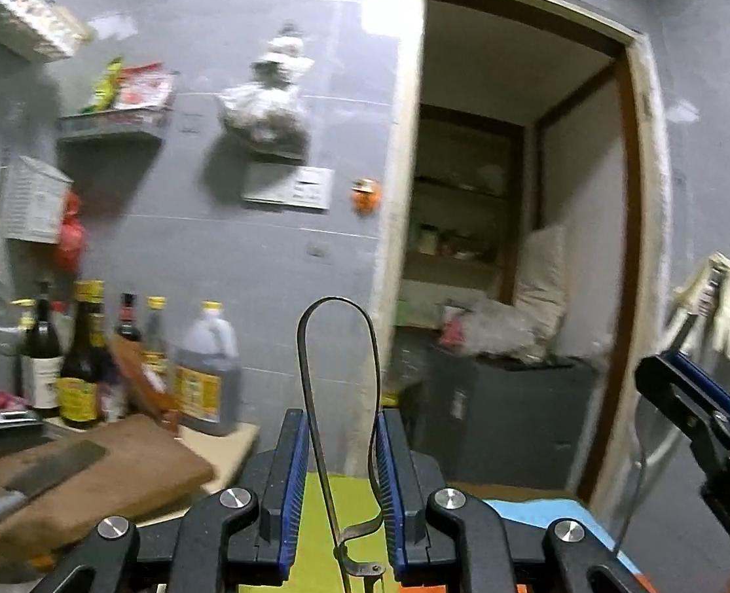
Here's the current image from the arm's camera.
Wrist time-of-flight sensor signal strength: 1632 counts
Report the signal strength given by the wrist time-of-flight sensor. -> The wrist time-of-flight sensor's signal strength is 1632 counts.
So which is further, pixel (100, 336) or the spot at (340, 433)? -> spot at (340, 433)
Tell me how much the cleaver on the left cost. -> I can't tell what the cleaver cost from a photo.
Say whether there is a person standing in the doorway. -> No, nobody is standing in the doorway.
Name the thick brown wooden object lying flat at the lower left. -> A wooden cutting board.
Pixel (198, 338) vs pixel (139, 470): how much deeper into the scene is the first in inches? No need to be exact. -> 11
